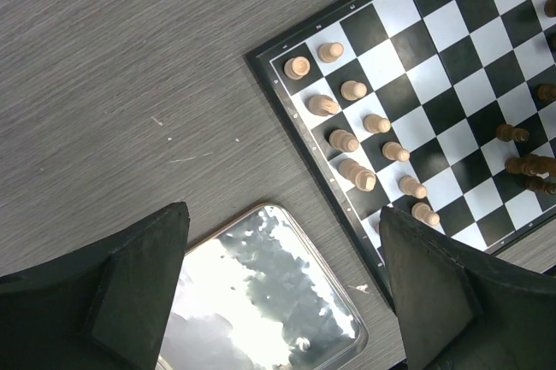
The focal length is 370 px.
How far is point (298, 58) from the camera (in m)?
0.266
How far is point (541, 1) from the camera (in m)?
0.316
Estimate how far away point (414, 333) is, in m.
0.108
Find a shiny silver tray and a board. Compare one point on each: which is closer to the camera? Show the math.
Shiny silver tray: at (265, 314), depth ~ 35.0 cm
Board: at (444, 28), depth ~ 30.9 cm
Compare the depths: 30.9 < 35.0
Closer: board
